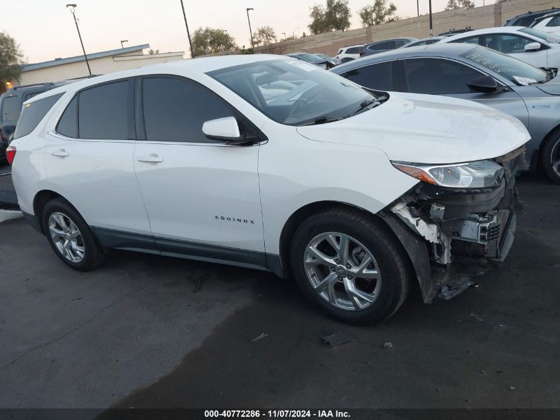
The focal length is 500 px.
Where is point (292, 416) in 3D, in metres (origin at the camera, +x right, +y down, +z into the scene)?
(0.07, 1.15, 2.77)

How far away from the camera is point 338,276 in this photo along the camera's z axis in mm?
3429

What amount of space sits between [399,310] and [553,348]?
1004mm

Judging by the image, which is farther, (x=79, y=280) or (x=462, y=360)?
(x=79, y=280)

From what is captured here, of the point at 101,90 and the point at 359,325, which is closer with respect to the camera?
the point at 359,325

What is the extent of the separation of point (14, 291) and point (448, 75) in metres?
5.40

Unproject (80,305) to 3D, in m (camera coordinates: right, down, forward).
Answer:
(-1.79, 0.86, 4.48)

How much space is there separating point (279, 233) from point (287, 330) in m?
0.70

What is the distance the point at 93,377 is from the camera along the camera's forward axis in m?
3.38

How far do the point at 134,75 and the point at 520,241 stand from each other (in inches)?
146

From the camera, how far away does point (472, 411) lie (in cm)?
259

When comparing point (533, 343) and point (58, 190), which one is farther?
point (58, 190)

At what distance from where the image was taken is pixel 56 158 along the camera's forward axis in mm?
4814

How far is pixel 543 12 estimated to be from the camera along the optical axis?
54.5 ft

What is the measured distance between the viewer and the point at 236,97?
3.71 meters

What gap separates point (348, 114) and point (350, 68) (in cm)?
310

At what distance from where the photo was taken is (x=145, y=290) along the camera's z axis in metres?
4.60

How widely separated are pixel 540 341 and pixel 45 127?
4762 millimetres

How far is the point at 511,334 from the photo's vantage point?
3179mm

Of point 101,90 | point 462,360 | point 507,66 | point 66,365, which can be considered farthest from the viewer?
point 507,66

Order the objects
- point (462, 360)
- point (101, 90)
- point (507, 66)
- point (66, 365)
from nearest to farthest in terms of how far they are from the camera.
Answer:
point (462, 360)
point (66, 365)
point (101, 90)
point (507, 66)

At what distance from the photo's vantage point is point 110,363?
3.50 m

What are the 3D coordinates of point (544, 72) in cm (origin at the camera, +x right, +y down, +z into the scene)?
(330, -172, 621)
